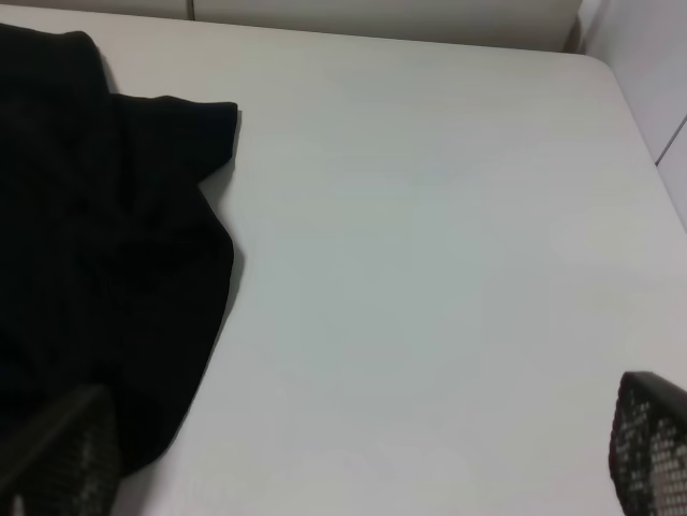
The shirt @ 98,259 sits forty-two centimetres from the camera.
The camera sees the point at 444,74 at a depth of sixty-five centimetres.
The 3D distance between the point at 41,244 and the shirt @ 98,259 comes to four centimetres.
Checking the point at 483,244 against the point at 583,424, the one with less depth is the point at 583,424.
